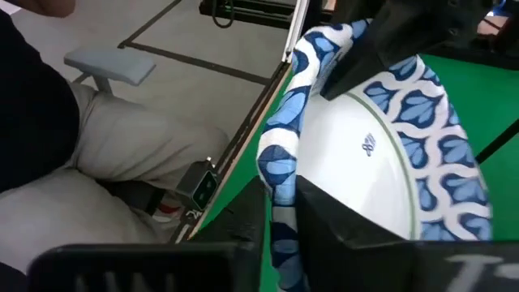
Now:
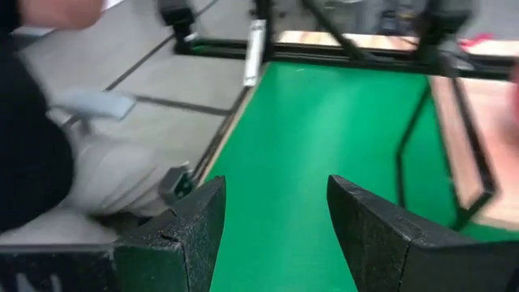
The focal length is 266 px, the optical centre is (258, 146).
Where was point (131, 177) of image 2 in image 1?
[148, 147]
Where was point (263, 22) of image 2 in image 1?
out of view
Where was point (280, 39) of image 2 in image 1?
[327, 7]
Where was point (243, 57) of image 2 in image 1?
[282, 24]
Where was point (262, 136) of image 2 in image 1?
hidden
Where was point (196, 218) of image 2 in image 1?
on the gripper
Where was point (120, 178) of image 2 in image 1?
[136, 147]
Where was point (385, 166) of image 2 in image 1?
hidden
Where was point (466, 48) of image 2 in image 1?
out of view
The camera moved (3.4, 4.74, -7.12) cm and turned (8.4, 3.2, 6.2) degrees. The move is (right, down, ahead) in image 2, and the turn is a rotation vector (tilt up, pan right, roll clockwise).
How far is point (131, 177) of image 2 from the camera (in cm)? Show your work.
Match in image 1: (148, 147)
Lens distortion: small
Without the rotation = (148, 147) rotated by (-8.4, -3.2, -6.2) degrees = (131, 200)
Parallax in y = 200 - 177 = 23 px
Pixels from centre = 200 - 146 = 54 px
Depth = (focal length * move down - pixels from centre * move ahead) / parallax = (266 * 4.74 - 54 * (-7.12)) / 23 = (1260.84 - (-384.48)) / 23 = 1645.32 / 23 = 71.5 cm
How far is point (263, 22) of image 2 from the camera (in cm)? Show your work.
Match in image 1: out of view, so can't triangulate
Estimated depth: about 60.7 cm
